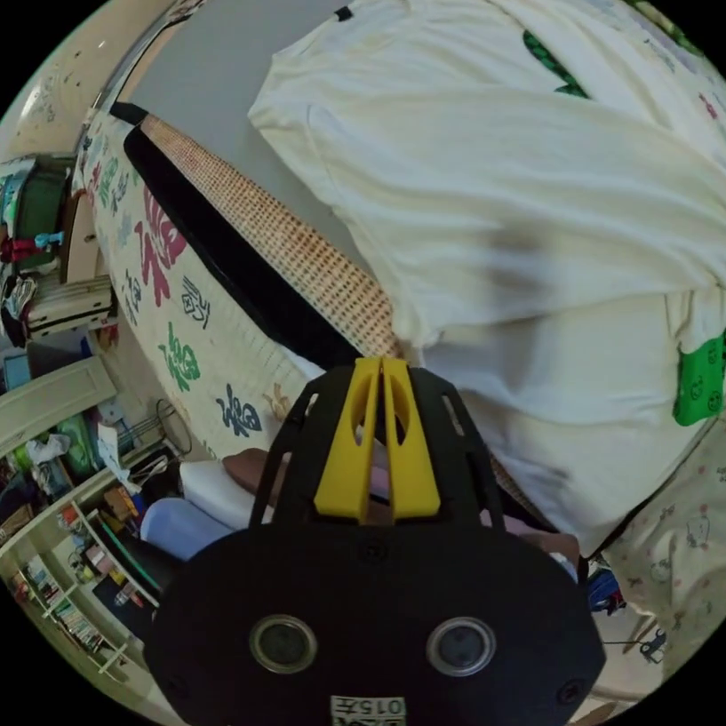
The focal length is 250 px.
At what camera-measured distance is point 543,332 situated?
27.3cm

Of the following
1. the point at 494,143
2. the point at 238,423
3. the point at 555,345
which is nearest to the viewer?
the point at 494,143

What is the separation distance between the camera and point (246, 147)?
307 mm

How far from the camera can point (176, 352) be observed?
0.60 meters

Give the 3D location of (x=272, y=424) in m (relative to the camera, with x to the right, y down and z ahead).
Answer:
(-0.195, 0.131, 0.507)

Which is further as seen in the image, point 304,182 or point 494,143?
point 304,182

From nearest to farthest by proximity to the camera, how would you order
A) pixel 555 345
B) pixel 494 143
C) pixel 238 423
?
pixel 494 143 < pixel 555 345 < pixel 238 423

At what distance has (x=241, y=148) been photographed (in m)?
0.31

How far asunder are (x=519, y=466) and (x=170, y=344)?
2.901 ft

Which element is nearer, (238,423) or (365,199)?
(365,199)

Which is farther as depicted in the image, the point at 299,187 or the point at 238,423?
the point at 238,423

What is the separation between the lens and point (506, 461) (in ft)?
1.14

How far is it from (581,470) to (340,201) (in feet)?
1.71

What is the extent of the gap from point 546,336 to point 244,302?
1.603 feet

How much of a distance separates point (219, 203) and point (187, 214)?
131 millimetres

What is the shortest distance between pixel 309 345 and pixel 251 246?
0.20 m

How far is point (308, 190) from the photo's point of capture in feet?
0.98

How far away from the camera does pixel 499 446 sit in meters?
0.35

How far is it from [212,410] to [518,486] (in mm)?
727

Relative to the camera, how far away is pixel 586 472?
25.2 cm

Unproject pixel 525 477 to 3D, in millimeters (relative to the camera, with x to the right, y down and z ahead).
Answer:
(269, 196, 337)

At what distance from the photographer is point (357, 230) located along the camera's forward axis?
0.31 m

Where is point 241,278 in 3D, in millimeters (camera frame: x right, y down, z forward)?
(-221, -150, 406)
